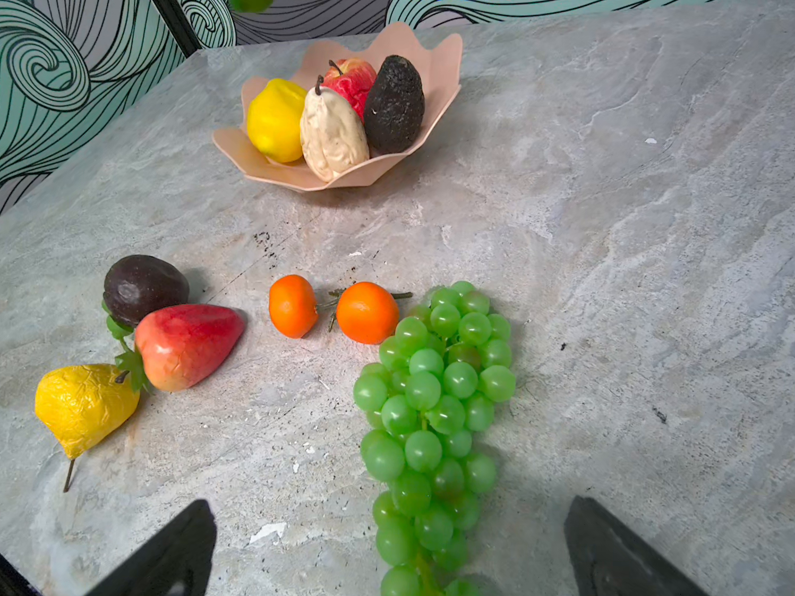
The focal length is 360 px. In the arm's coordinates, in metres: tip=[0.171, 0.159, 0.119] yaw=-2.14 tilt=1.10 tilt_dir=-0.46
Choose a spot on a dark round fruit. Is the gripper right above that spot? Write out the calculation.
Dark round fruit: at (146, 286)
Going straight down, the gripper lands at: (425, 547)
Error right in the picture ≈ -0.205 m
Error up in the picture ≈ 0.167 m
Picture right, in the arm's axes = (cos(yaw), sin(yaw)) = (cos(-2.14), sin(-2.14)) = (-0.539, -0.842)
Picture up, in the arm's axes = (-sin(yaw), cos(yaw)) = (0.842, -0.539)
Move = error right * picture right + error up * picture up = -0.205 * (-0.539, -0.842) + 0.167 * (0.842, -0.539) = (0.251, 0.083) m
Target = tip + move = (0.171, 0.159) + (0.251, 0.083) = (0.422, 0.242) m
Distance to move = sqrt(0.251^2 + 0.083^2) = 0.264 m
Lined up (within 0.02 m)? 0.264 >= 0.02, so no
